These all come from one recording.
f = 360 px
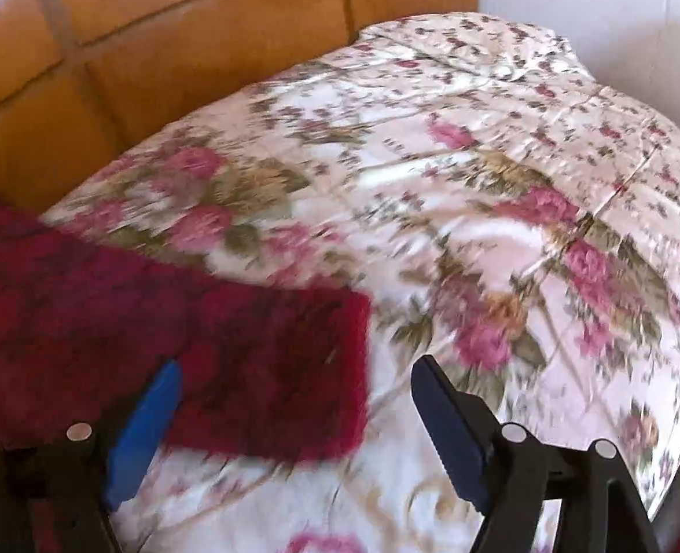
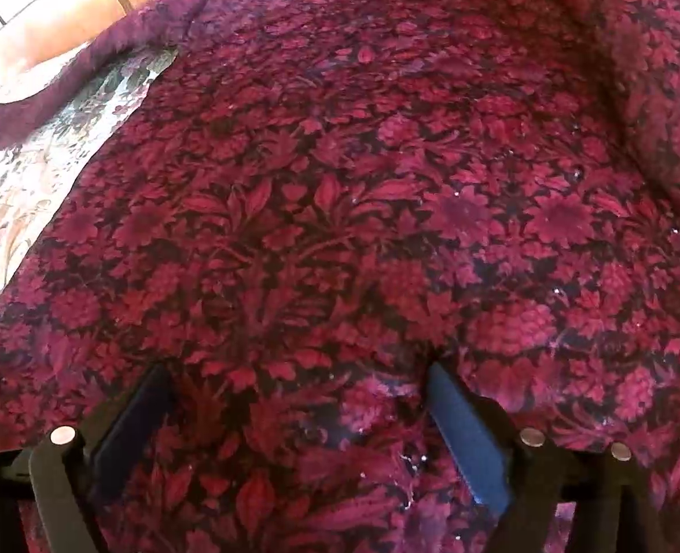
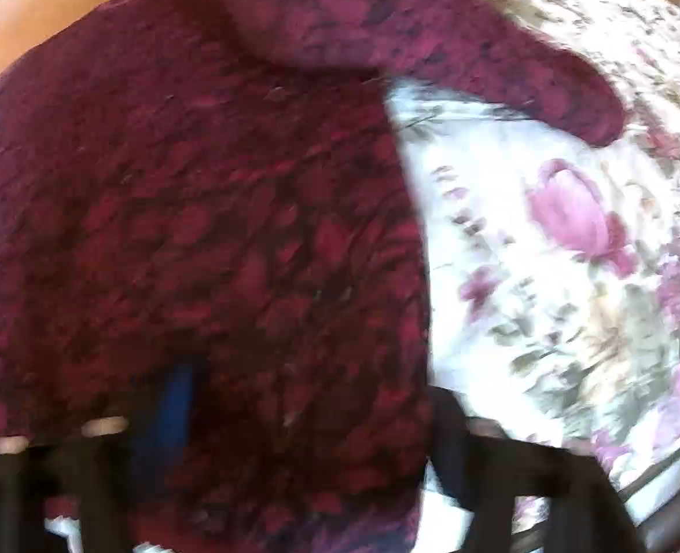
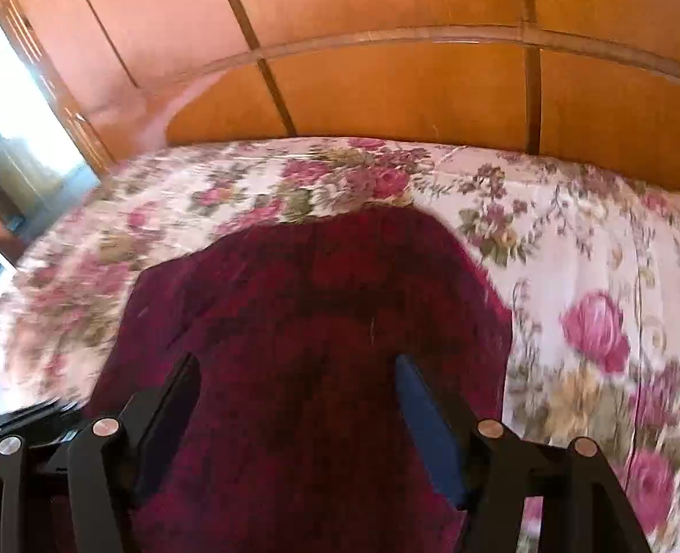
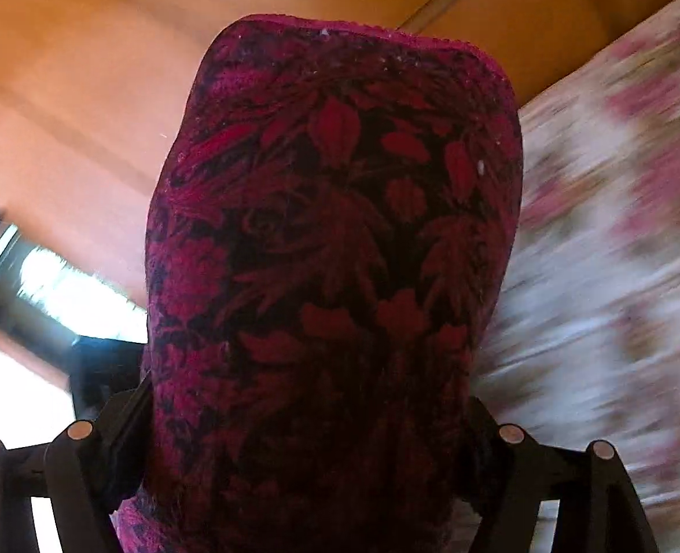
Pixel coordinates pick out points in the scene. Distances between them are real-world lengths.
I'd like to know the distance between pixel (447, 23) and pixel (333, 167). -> Roughly 34.9 cm.
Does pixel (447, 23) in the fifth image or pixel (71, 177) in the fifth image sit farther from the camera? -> Pixel (71, 177) in the fifth image.
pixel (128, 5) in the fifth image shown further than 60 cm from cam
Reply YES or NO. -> NO
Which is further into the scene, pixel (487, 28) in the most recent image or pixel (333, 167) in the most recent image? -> Pixel (487, 28) in the most recent image is further away.
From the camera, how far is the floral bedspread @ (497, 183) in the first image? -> 26.6 cm from the camera.
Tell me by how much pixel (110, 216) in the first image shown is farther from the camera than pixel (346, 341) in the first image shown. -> By about 8.2 cm.
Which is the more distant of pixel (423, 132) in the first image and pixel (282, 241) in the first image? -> pixel (423, 132) in the first image
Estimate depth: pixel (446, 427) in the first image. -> Close to 8.9 cm.
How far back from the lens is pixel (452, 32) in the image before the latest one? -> It's roughly 31.8 cm from the lens.
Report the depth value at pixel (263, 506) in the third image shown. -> Maybe 8.9 cm.
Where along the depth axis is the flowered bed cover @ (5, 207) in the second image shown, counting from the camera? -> It's roughly 22.2 cm from the lens.
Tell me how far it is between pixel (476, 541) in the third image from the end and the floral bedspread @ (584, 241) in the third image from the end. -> Somewhere around 15.5 cm.
